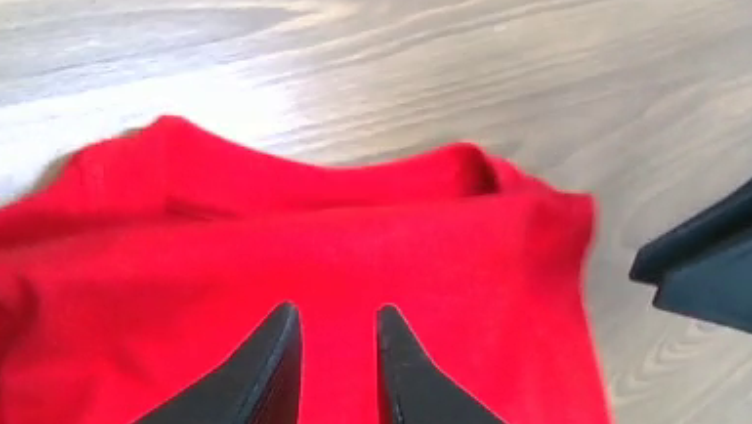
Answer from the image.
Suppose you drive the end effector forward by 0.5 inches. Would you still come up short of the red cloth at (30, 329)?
yes
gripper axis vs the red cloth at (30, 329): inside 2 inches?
no
